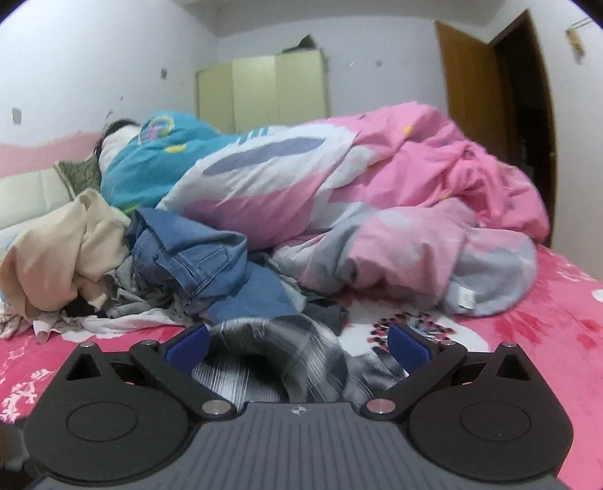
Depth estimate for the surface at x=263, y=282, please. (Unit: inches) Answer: 18.9 inches
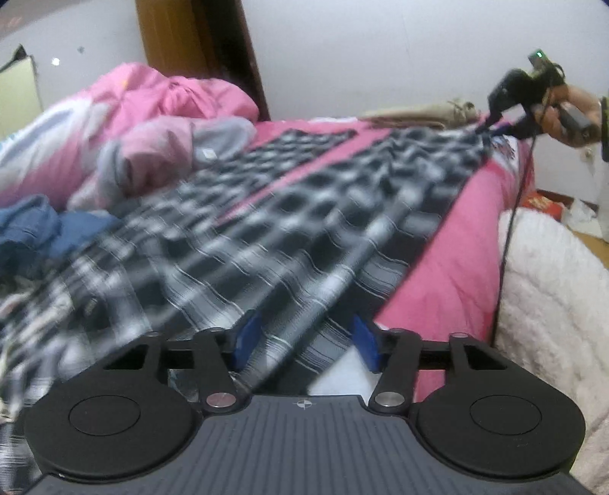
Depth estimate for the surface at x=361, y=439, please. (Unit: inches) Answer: 1.9 inches
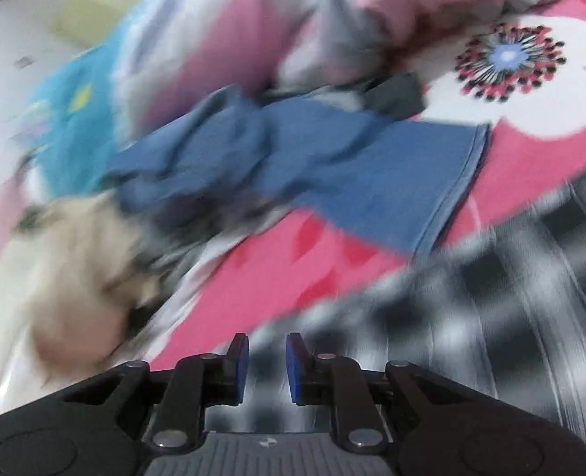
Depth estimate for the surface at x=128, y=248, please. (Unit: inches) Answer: 17.8 inches
